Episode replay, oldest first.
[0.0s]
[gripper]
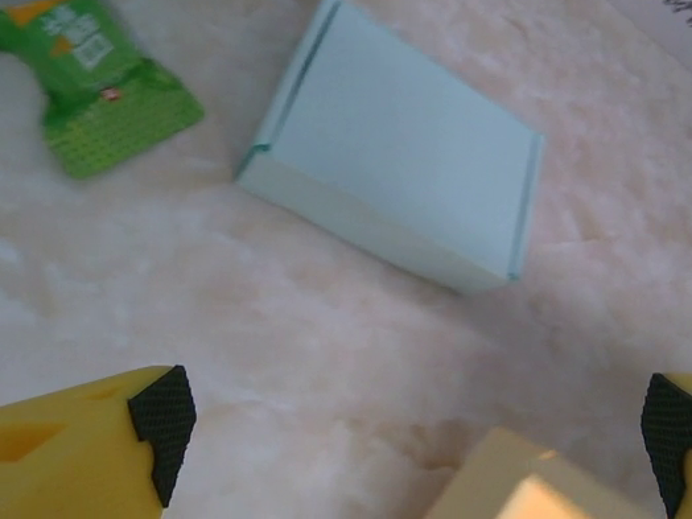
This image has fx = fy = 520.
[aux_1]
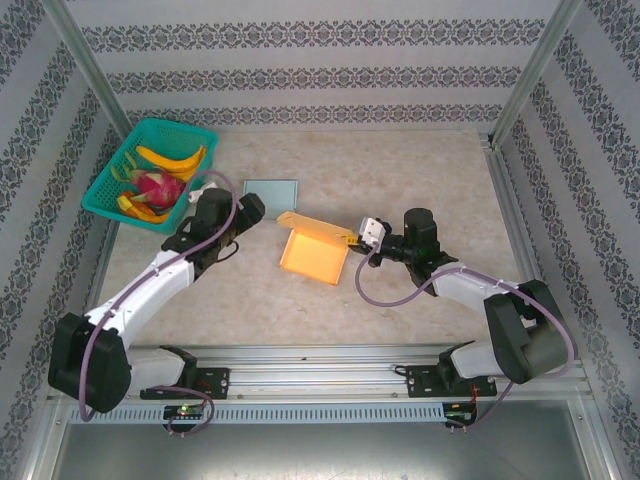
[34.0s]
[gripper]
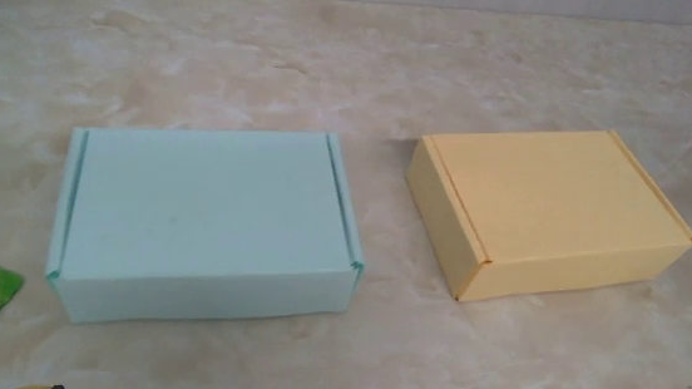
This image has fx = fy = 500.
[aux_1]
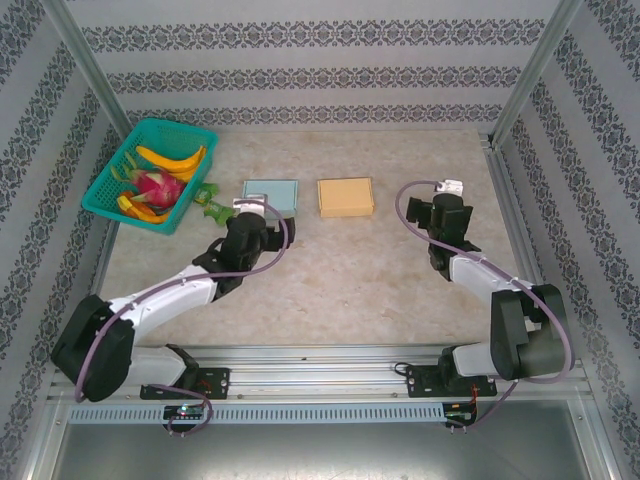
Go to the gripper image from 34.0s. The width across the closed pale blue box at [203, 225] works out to 4.3 inches.
